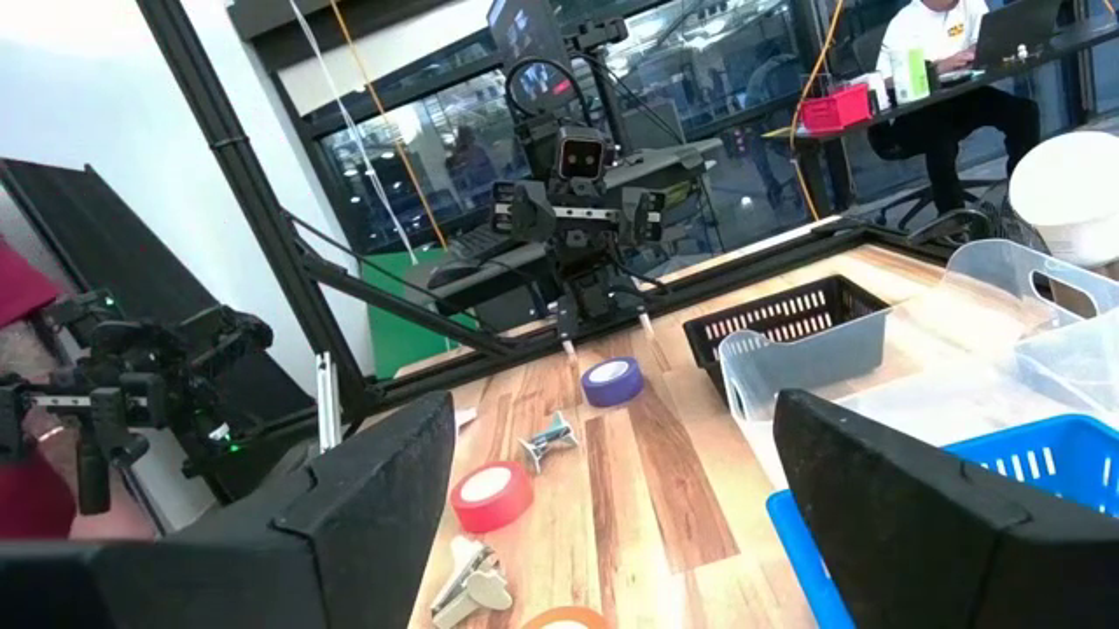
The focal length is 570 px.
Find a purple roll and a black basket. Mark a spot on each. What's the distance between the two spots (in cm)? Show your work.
Purple roll: at (612, 378), depth ≈ 56.8 cm
Black basket: at (791, 315), depth ≈ 53.8 cm
Offset across the image ≈ 17.8 cm
Depth offset = 56.8 - 53.8 = 3.0 cm
Distance = √(offset across the image² + depth offset²) = √(17.8² + 3.0²) = 18.1 cm
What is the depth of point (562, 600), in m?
0.35
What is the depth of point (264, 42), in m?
3.39
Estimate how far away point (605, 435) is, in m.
0.52
